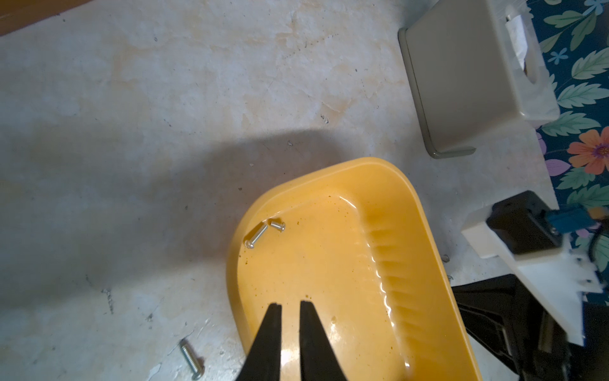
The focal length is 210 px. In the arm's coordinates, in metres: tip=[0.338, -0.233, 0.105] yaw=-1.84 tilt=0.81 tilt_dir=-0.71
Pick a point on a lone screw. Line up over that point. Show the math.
Lone screw: pixel (192, 359)
Going straight down, the gripper lands at: (253, 282)
Offset right in the picture ≈ -0.041 m
Offset up in the picture ≈ -0.046 m
Picture right, in the arm's axes = (cos(yaw), sin(yaw)) = (cos(-1.84), sin(-1.84)) = (-0.266, -0.964)
Picture up, in the arm's axes = (-sin(yaw), cos(yaw)) = (0.964, -0.266)
Move = offset right × picture right + offset up × picture up = -0.041 × (-0.266, -0.964) + (-0.046) × (0.964, -0.266) = (-0.033, 0.052) m
Goal = tip + move = (0.338, -0.233) + (-0.033, 0.052) = (0.305, -0.181) m
Length of the move = √((-0.033)² + 0.052²) = 0.062 m
Lined up before moving (within 0.02 m)? 0.062 ≥ 0.02, so no
